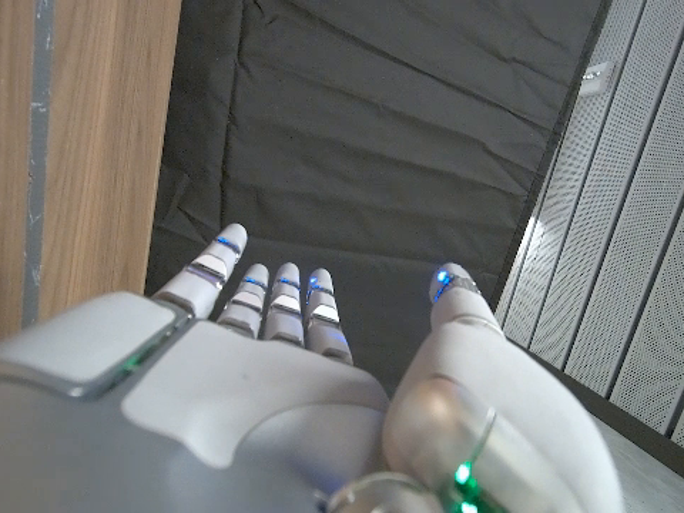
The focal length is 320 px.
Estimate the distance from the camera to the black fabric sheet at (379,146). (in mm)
677
